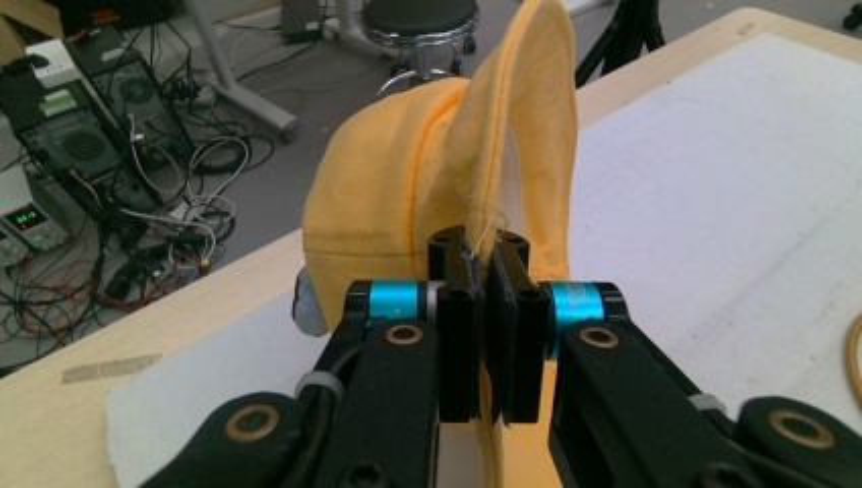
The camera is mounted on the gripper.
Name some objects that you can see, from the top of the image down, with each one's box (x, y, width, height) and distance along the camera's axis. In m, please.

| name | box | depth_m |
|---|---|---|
| black tripod | [575, 0, 90, 87] | 1.301 |
| black computer tower | [63, 26, 130, 143] | 1.219 |
| black computer tower | [0, 69, 161, 157] | 1.053 |
| grey power supply | [0, 167, 69, 83] | 1.160 |
| grey power supply | [0, 226, 28, 42] | 1.198 |

